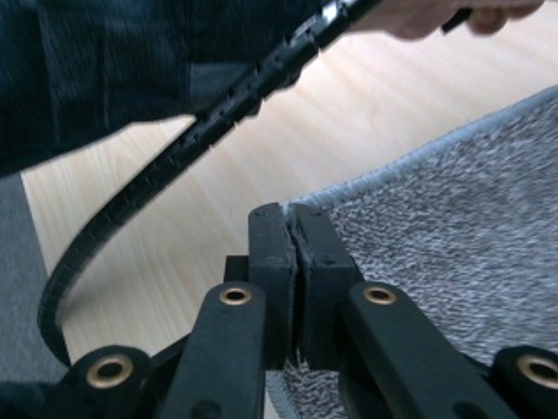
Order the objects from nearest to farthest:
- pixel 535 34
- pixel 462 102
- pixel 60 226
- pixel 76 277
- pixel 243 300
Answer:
1. pixel 243 300
2. pixel 76 277
3. pixel 60 226
4. pixel 462 102
5. pixel 535 34

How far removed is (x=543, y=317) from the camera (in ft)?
0.661

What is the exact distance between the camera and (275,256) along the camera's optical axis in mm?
85

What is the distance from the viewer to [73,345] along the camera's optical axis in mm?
190

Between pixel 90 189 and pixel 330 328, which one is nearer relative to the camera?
pixel 330 328

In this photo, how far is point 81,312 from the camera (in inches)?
7.91

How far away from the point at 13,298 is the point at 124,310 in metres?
1.076

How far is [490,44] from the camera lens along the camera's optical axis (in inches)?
13.34

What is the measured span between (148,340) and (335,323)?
0.140 metres

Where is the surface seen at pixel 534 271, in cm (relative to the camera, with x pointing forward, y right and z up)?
(21.6, 13.7, -3.4)

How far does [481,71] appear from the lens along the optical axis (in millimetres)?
317

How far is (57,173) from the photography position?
0.265 m

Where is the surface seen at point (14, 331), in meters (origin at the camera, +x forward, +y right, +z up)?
(0.966, -0.705, -0.327)

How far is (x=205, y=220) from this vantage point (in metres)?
0.236

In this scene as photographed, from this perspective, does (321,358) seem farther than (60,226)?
No

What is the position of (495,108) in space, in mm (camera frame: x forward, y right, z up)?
(288, 157, 74)

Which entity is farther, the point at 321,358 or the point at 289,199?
the point at 289,199

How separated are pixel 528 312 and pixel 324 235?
6.47 inches

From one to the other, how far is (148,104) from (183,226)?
91 millimetres

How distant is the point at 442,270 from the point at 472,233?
0.106 feet

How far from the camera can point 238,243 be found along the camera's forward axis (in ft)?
0.738

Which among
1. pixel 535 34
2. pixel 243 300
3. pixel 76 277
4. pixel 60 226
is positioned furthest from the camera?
pixel 535 34

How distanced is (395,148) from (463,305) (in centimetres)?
11.3
